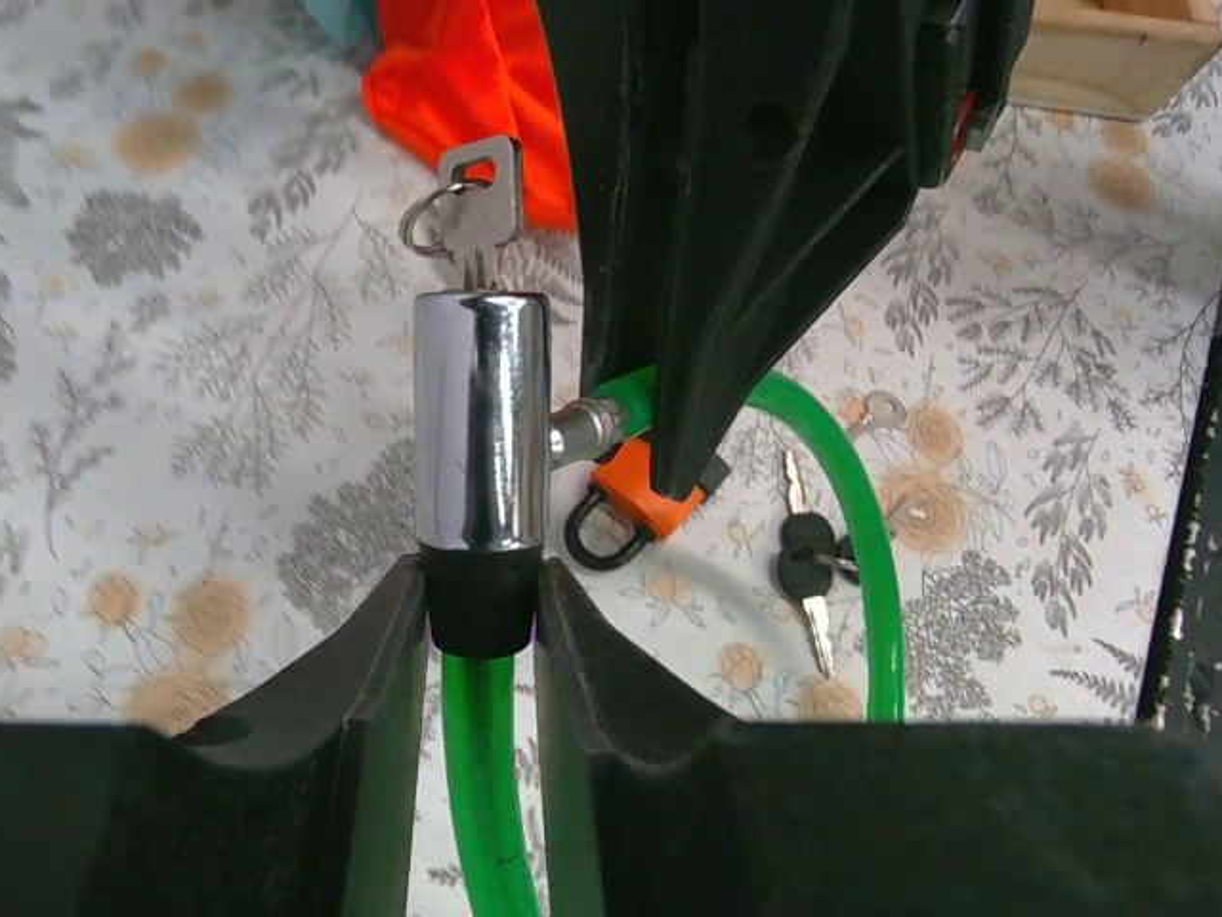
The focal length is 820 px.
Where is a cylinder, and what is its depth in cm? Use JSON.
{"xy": [478, 325], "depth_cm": 12.1}
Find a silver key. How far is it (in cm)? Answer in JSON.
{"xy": [484, 214], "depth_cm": 13.0}
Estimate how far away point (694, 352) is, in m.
0.15
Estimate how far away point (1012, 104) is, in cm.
47.9
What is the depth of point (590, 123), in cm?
14.1
